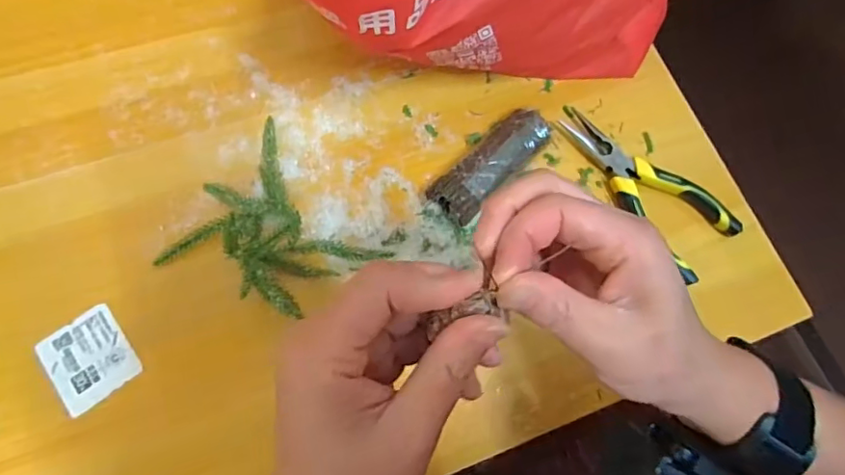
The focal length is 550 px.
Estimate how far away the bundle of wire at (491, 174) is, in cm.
42.9
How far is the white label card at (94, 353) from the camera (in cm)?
36.7
